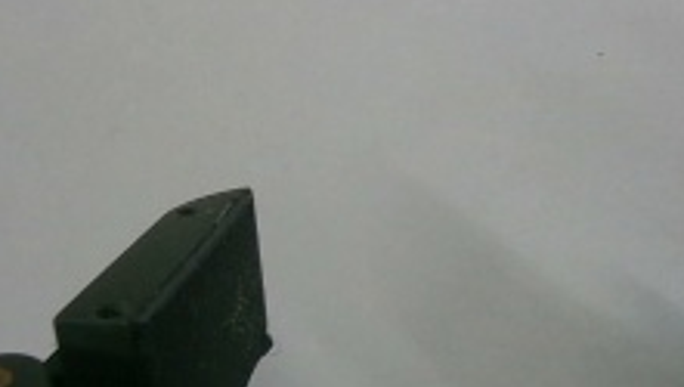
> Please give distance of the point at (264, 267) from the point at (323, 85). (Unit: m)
I'd say 0.051 m.
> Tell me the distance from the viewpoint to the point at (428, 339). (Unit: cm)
The camera is 12.9 cm from the point at (428, 339).
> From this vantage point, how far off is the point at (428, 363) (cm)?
Looks like 12.7 cm.
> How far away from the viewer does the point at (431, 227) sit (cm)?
14.2 cm from the camera.
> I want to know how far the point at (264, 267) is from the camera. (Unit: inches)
Roughly 6.0 in from the viewpoint.
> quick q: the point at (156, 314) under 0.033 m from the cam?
no
